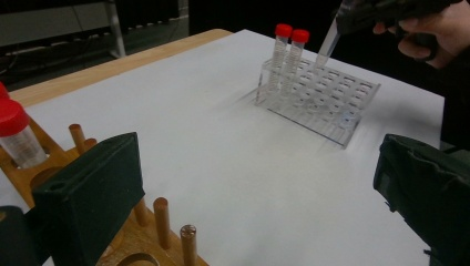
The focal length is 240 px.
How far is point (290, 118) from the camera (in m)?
0.378
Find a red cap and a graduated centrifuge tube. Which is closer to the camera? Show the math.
Red cap: pixel (13, 116), depth ≈ 13.1 cm
Graduated centrifuge tube: pixel (300, 36), depth ≈ 30.9 cm
Compare the depths: 13.1 < 30.9
Closer: red cap
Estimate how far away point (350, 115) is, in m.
0.314
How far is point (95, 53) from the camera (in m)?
1.820
